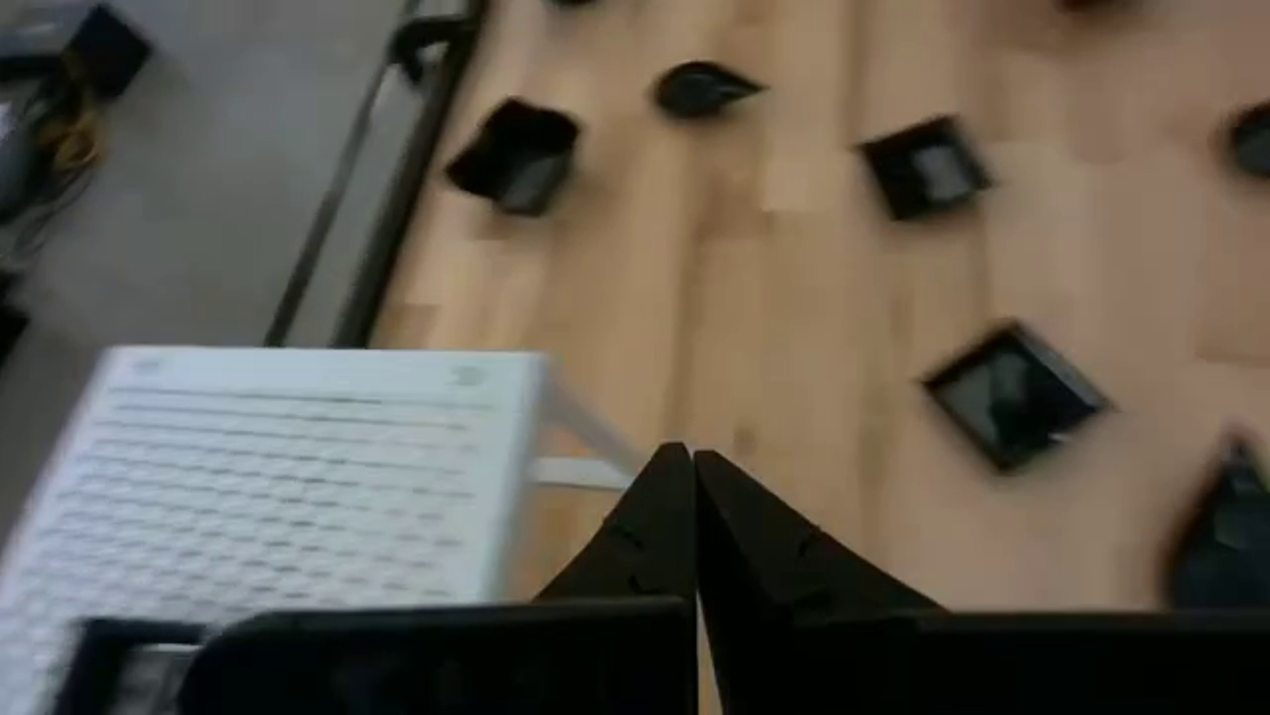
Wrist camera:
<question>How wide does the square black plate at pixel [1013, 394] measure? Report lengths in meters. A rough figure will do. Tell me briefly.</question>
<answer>The width across the square black plate at pixel [1013, 394] works out to 0.06 m.</answer>
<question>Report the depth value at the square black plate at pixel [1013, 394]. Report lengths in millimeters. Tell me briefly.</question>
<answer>The camera sees the square black plate at pixel [1013, 394] at a depth of 318 mm.</answer>
